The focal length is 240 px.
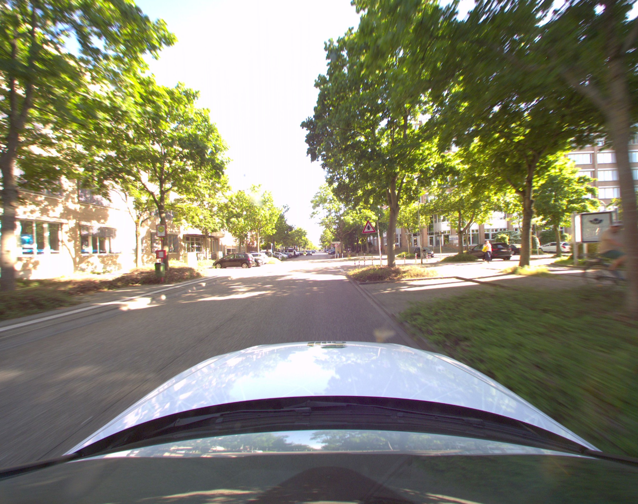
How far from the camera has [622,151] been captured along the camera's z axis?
3250mm

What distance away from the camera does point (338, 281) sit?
11638 mm

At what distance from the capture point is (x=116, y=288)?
1063cm

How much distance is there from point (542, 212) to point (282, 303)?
25951mm

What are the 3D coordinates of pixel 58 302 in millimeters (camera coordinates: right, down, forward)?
(-7844, 1511, 7076)

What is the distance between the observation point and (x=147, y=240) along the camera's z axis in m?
25.4

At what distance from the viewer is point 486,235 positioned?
51.1 meters

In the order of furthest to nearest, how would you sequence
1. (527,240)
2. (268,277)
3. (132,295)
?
(268,277) → (527,240) → (132,295)

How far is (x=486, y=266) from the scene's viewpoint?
1325 centimetres

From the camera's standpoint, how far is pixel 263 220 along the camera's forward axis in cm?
3318

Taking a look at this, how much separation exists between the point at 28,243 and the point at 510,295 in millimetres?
24736

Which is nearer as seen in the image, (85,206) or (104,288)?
(104,288)

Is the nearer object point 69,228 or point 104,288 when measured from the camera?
point 104,288

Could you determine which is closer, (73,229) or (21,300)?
(21,300)

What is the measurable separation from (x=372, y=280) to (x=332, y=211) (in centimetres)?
3034

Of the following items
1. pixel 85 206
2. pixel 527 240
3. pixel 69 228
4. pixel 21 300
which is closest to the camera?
pixel 21 300

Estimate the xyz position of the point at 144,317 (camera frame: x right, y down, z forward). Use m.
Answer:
(-4.64, 1.70, 6.20)

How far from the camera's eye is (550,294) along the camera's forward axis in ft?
13.1

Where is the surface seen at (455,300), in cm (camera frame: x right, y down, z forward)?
(219, 81, 396)

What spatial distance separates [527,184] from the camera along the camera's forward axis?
970cm

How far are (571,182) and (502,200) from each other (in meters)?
9.20

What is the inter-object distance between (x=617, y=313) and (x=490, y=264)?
12891 millimetres

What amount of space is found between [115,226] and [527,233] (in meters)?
29.3
